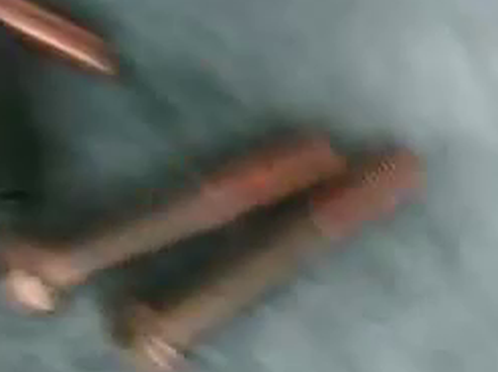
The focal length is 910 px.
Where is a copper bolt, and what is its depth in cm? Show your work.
Location: (156, 338)
Endpoints: (126, 353), (422, 178)
Apparent span = sqrt((422 - 126)**2 + (353 - 178)**2) = 344 px
True span ~ 7.2 cm
Depth = focal length * true span / apparent span = 910 * 7.2 / 344 = 19.0 cm
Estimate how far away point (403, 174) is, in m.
0.193
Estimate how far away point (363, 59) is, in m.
0.198
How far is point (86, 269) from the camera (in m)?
0.182
